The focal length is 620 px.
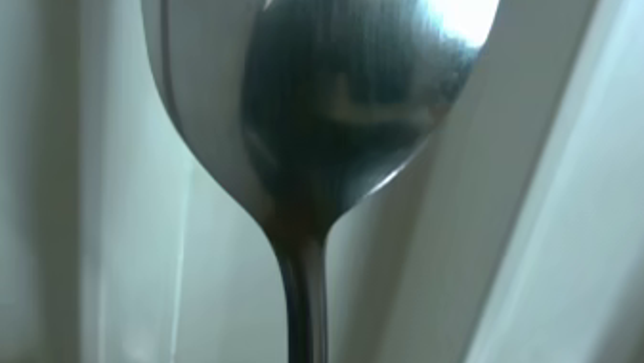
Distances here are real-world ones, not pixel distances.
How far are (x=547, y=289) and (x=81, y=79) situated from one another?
0.542 feet

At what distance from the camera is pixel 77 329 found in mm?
213

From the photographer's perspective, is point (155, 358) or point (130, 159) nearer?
point (130, 159)

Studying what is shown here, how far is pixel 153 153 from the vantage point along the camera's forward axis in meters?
0.185

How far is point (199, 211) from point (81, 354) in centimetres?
7.2

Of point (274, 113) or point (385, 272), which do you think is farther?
point (385, 272)

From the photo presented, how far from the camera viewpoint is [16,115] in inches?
7.32

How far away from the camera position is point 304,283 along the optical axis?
78mm

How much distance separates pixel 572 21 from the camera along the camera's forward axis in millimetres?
172

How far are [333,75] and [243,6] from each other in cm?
1.2

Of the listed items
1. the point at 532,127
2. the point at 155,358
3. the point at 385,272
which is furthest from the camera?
the point at 155,358

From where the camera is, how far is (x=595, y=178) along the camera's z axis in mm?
197

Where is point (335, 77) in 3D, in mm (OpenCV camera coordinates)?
(1, -11, 70)

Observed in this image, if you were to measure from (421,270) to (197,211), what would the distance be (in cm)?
7.5

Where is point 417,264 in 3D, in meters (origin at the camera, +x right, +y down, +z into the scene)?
(0.030, 0.026, 0.194)

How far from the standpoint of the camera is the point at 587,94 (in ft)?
0.613

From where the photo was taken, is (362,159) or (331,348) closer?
(362,159)

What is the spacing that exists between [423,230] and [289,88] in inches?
5.00

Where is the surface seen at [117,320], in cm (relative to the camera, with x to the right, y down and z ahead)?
(-7.0, 4.8, 20.7)

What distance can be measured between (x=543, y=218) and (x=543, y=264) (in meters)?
0.018

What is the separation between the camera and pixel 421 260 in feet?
0.632

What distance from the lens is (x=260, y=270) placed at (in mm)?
211

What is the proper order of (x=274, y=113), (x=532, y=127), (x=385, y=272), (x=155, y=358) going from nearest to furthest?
(x=274, y=113), (x=532, y=127), (x=385, y=272), (x=155, y=358)
